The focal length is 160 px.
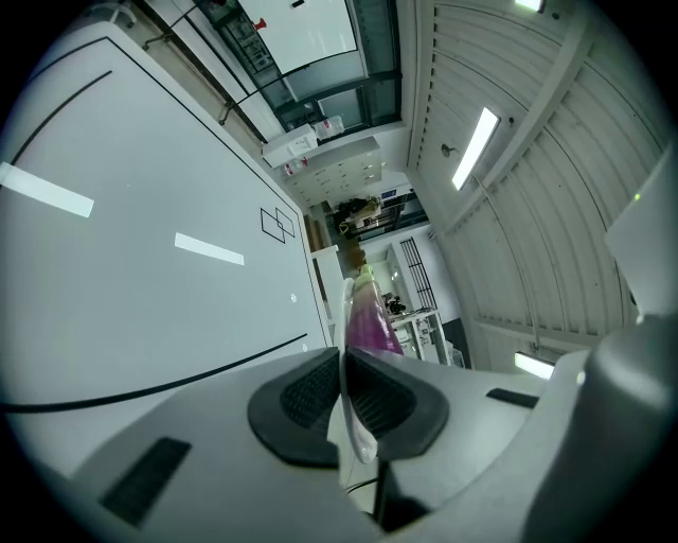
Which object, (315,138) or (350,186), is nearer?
(315,138)

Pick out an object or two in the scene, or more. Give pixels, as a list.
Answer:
- plate [355,431]

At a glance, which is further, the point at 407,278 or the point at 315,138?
the point at 407,278

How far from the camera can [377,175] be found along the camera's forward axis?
2.882 meters

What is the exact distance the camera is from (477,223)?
202.8cm

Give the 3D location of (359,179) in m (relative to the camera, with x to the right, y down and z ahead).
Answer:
(0.448, -1.826, 2.905)

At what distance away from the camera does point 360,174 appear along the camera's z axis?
2.775 m

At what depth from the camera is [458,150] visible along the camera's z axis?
1731mm

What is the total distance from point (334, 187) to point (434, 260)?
4.254m

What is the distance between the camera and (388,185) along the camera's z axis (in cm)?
378.4

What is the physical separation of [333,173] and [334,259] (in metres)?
2.538

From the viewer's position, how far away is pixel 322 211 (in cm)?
345.9

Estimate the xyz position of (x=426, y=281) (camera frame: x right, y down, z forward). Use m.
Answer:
(3.007, 0.325, 4.986)

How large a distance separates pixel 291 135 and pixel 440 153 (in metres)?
2.512

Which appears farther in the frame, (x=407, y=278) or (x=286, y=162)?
(x=407, y=278)

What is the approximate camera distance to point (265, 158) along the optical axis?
195.1cm

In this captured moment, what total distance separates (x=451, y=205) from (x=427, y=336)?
7.997 ft

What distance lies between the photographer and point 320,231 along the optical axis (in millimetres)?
3299
